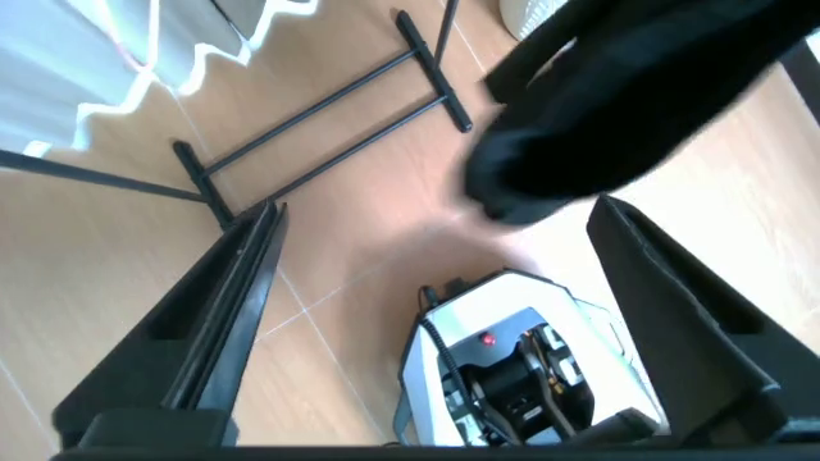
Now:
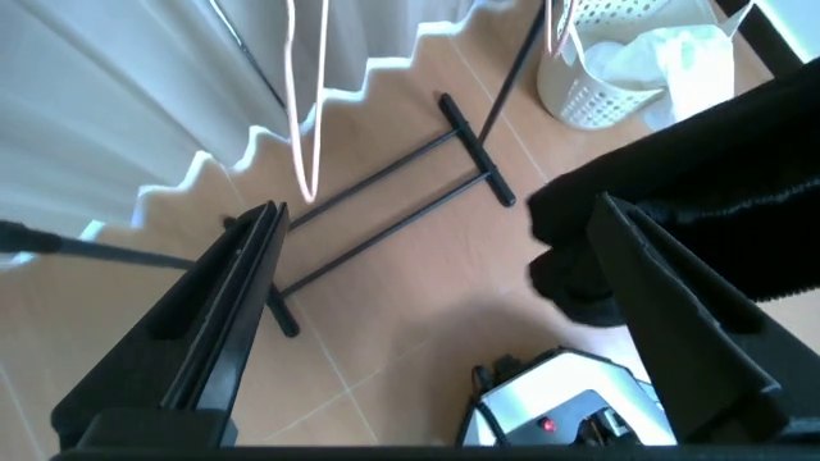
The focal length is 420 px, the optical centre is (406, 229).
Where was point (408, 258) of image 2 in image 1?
[363, 183]
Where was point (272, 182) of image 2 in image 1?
[222, 104]
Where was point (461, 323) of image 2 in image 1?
[415, 247]
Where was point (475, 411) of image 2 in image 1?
[420, 327]
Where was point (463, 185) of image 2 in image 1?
[419, 108]
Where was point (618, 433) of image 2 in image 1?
[555, 347]
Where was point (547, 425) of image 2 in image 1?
[487, 339]
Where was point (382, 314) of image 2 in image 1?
[337, 238]
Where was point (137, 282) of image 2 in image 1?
[88, 207]
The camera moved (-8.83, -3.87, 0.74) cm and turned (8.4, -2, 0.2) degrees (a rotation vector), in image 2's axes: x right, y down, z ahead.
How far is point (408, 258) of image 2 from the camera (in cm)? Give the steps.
Same point in image 1: (363, 183)
Lens distortion: small
With the camera's turn undone = (363, 183) rotated by (-8.4, 2, -0.2) degrees = (378, 245)
Disparity in x = 378 - 408 = -30 px
Pixels from centre = 378 - 406 = -28 px
Depth = (focal length * move right - pixels from centre * move ahead) / disparity = (420 * (-8.83) - (-28) * 0.74) / (-30) = (-3708.6 - (-20.72)) / (-30) = -3687.88 / (-30) = 122.9 cm
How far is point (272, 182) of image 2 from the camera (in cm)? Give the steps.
Same point in image 1: (222, 104)
Lens distortion: small
With the camera's turn undone = (222, 104) rotated by (-8.4, 2, -0.2) degrees = (244, 171)
Disparity in x = 244 - 272 = -28 px
Pixels from centre = 244 - 406 = -162 px
Depth = (focal length * move right - pixels from centre * move ahead) / disparity = (420 * (-8.83) - (-162) * 0.74) / (-28) = (-3708.6 - (-119.88)) / (-28) = -3588.72 / (-28) = 128.2 cm
